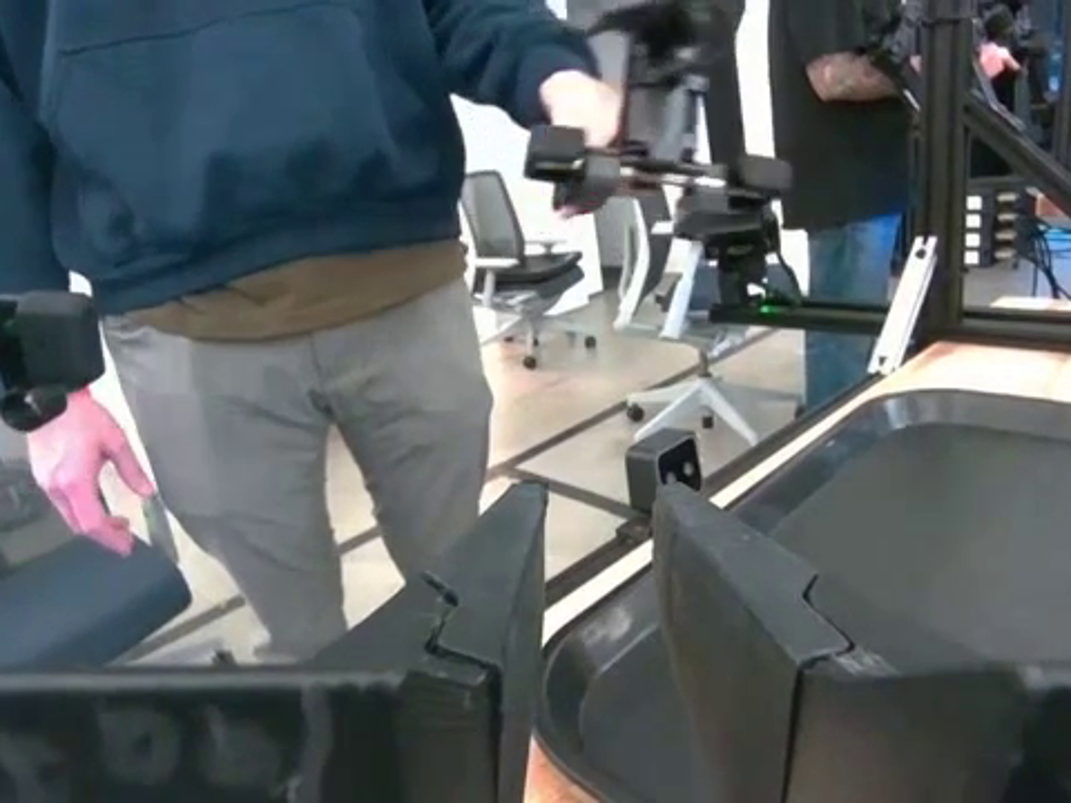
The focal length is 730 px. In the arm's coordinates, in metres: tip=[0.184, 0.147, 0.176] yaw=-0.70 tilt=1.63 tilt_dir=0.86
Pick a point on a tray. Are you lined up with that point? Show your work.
Tray: pixel (1031, 523)
Spot straight below the gripper: below the image
Gap right in the image ≈ 0.236 m
Gap up in the image ≈ 0.275 m
Image right, in the arm's axes = (cos(yaw), sin(yaw)) = (cos(-0.70), sin(-0.70)) = (0.765, -0.644)
Image up, in the arm's axes = (-sin(yaw), cos(yaw)) = (0.644, 0.765)
Move = gap right × image right + gap up × image up = 0.236 × (0.765, -0.644) + 0.275 × (0.644, 0.765) = (0.358, 0.058) m
Target = tip + move = (0.184, 0.147) + (0.358, 0.058) = (0.542, 0.205) m
Distance to move = √(0.358² + 0.058²) = 0.363 m
Lined up (within 0.02 m)? 0.363 ≥ 0.02, so no
